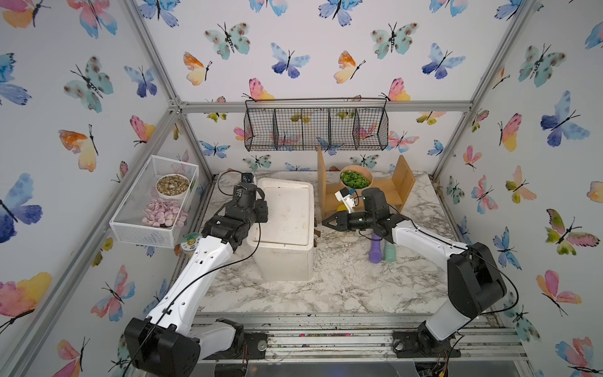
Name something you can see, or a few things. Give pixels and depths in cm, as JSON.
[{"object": "white bowl of nuts", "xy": [171, 186], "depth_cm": 73.6}, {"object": "pink petal pile", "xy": [159, 212], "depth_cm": 63.6}]
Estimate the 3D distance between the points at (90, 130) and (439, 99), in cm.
118.0
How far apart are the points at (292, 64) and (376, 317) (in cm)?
95.2
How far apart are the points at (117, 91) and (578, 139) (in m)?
1.24
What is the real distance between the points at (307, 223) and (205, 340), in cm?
40.0
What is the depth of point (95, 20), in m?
0.63
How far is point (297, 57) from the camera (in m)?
0.84
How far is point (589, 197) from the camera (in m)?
0.56
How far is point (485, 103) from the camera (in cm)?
91.9
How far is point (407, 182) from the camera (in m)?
0.96
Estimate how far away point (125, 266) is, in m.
0.72
